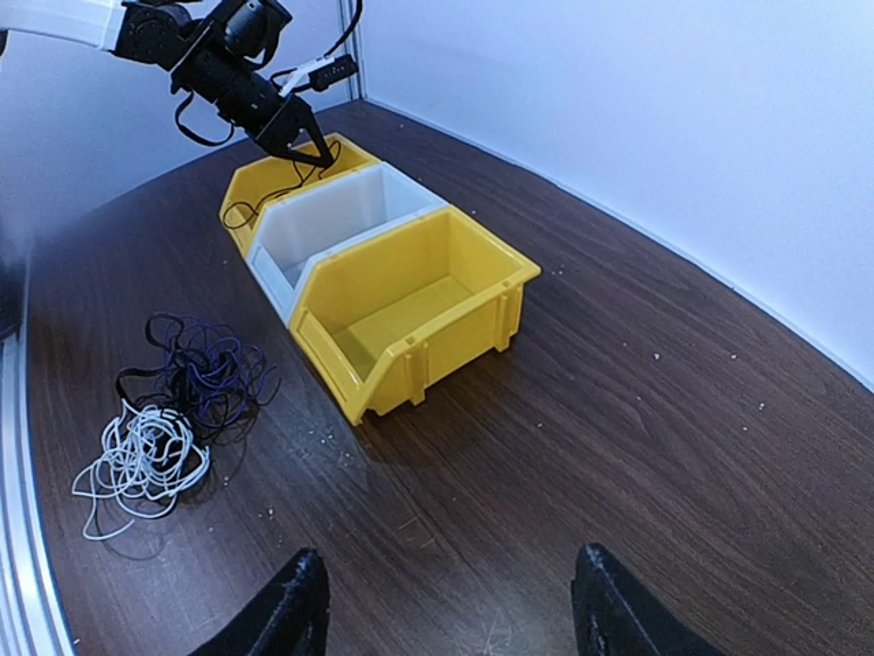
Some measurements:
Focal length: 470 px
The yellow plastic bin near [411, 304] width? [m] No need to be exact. 0.13 metres
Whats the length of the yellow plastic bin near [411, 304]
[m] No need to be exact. 0.18 metres
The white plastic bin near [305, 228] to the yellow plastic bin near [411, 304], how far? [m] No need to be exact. 0.15 metres
